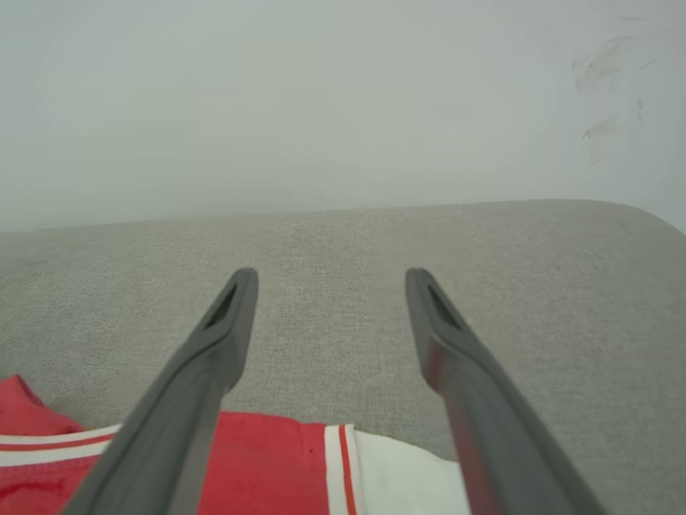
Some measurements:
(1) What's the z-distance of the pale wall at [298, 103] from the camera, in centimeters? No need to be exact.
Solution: 54
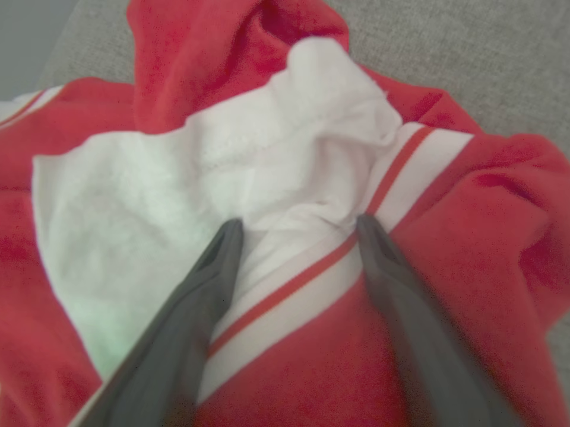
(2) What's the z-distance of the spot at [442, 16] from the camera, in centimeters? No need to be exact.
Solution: 9
